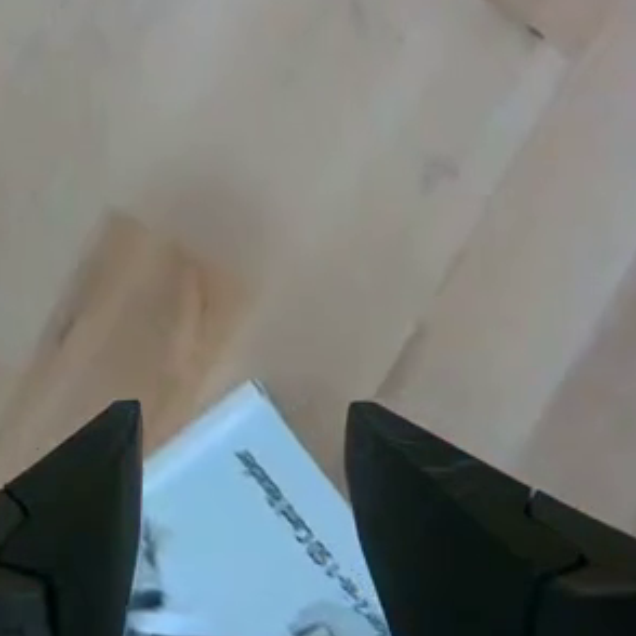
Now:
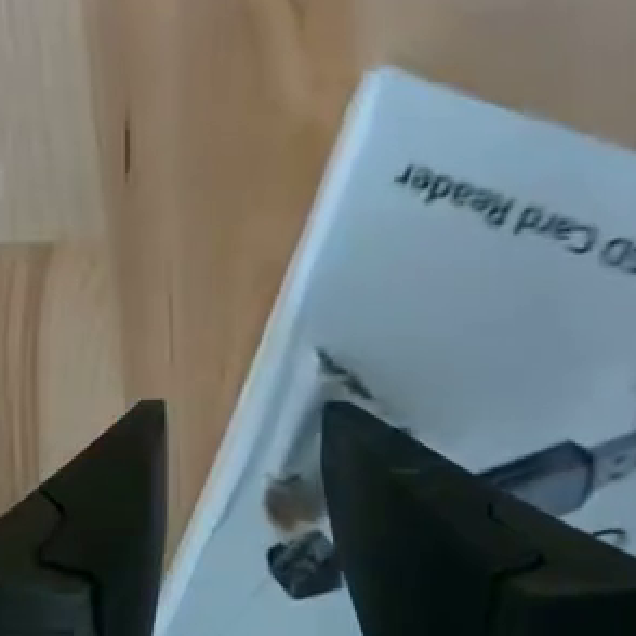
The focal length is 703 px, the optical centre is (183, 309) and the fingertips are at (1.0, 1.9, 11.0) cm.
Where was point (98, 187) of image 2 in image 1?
[34, 341]
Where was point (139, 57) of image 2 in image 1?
[103, 286]
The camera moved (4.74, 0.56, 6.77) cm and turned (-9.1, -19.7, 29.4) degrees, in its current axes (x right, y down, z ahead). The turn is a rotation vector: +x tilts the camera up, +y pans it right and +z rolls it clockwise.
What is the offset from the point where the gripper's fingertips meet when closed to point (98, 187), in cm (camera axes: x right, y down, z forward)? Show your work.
In image 1: (34, 341)
Lens distortion: small
Corrected for the turn = (34, 341) rotated by (9.1, 19.7, -29.4) degrees = (275, 240)
Parallax in x = 275 - 98 = 177 px
Pixels from centre = 275 - 183 = 92 px
Depth = (focal length * move right - pixels from centre * move ahead) / parallax = (703 * 4.74 - 92 * 6.77) / 177 = (3332.22 - 622.84) / 177 = 2709.38 / 177 = 15.3 cm
Right of the camera = (x - centre x) * depth / focal length = (98 - 183) * 15.3 / 703 = -1.8 cm
Down from the camera = (y - centre y) * depth / focal length = (187 - 309) * 15.3 / 703 = -2.7 cm
Offset = (right, down, depth) - fingertips = (-1.8, -2.7, 15.3) - (1.0, 1.9, 11.0) = (-2.8, -4.6, 4.3) cm
Between the fingers? no
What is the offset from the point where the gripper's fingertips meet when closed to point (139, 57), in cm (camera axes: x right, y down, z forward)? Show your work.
In image 1: (103, 286)
Lens distortion: small
Corrected for the turn = (103, 286) rotated by (9.1, 19.7, -29.4) degrees = (308, 157)
Parallax in x = 308 - 139 = 169 px
Pixels from centre = 308 - 183 = 125 px
Depth = (focal length * move right - pixels from centre * move ahead) / parallax = (703 * 4.74 - 125 * 6.77) / 169 = (3332.22 - 846.25) / 169 = 2485.97 / 169 = 14.7 cm
Right of the camera = (x - centre x) * depth / focal length = (139 - 183) * 14.7 / 703 = -0.9 cm
Down from the camera = (y - centre y) * depth / focal length = (57 - 309) * 14.7 / 703 = -5.3 cm
Offset = (right, down, depth) - fingertips = (-0.9, -5.3, 14.7) - (1.0, 1.9, 11.0) = (-1.9, -7.2, 3.7) cm
Between the fingers? no
